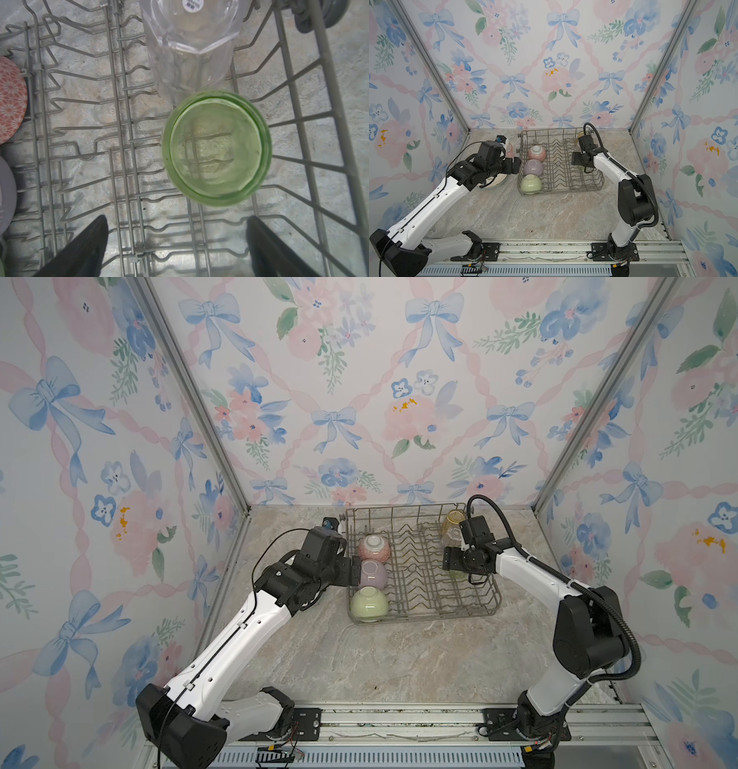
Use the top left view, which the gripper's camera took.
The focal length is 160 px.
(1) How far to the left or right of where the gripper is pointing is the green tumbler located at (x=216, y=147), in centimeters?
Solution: right: 4.7 centimeters
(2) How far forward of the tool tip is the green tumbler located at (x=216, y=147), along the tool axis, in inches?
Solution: 3.8 inches
